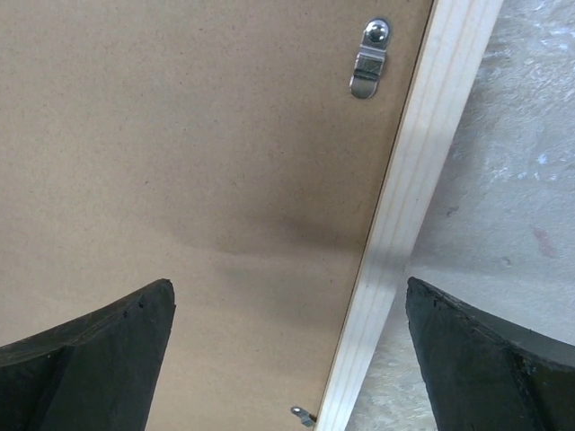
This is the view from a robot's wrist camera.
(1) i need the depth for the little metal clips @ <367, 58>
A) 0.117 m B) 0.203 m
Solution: A) 0.117 m
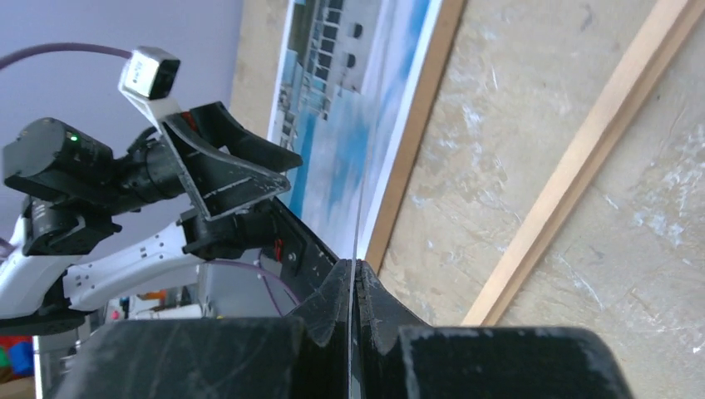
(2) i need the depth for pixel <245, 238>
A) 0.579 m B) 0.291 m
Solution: A) 0.579 m
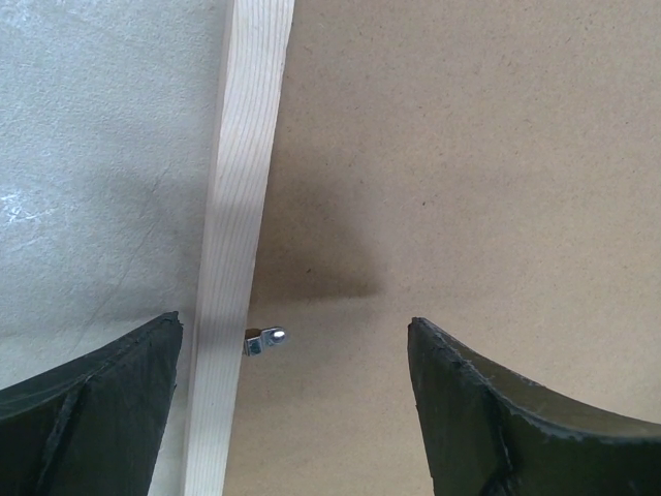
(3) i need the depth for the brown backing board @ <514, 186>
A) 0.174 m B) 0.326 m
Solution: A) 0.174 m
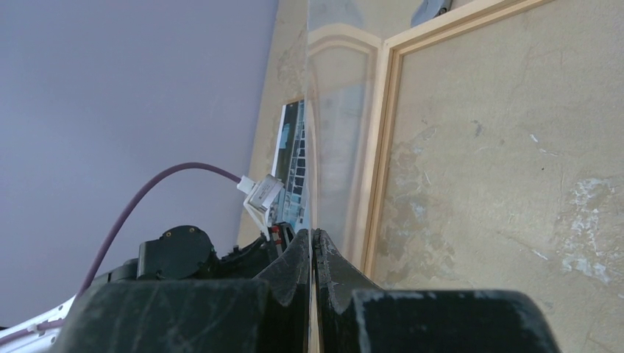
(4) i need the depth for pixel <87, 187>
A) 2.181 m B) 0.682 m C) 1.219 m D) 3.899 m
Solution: B) 0.682 m
